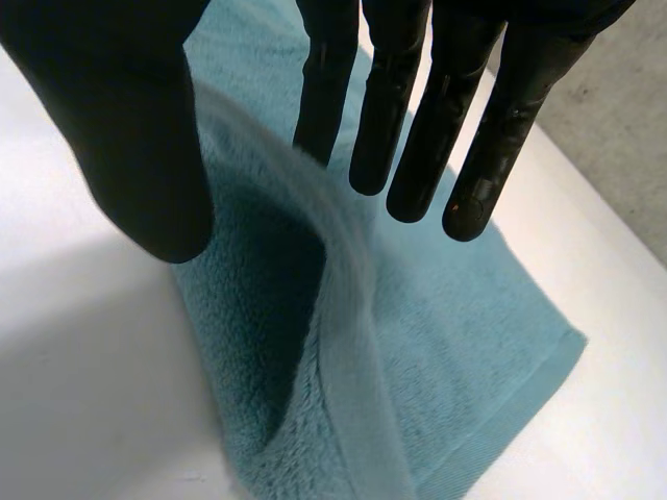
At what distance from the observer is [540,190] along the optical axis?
0.468 meters

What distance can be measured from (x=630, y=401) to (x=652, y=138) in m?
0.457

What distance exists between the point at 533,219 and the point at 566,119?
34.8 cm

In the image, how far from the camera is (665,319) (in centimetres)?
45.8

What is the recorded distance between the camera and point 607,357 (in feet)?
1.046

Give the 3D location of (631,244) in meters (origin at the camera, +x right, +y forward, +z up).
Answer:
(0.427, 0.576, 0.003)

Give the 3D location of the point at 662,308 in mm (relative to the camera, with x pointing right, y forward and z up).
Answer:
(388, 475, -73)

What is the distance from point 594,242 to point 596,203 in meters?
0.160

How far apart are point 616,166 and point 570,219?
0.239 meters

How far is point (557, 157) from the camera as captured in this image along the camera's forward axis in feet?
2.022

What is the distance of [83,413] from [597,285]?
430 millimetres

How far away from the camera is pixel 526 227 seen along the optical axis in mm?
378

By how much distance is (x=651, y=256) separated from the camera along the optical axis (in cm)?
60.1

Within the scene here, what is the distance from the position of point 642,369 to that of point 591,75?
46.3 cm

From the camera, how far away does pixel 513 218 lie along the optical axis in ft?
1.223

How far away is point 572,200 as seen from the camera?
1.714 ft

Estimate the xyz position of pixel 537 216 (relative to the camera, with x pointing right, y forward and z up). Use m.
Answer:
(0.208, 0.411, 0.031)

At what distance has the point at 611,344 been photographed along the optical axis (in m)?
0.335
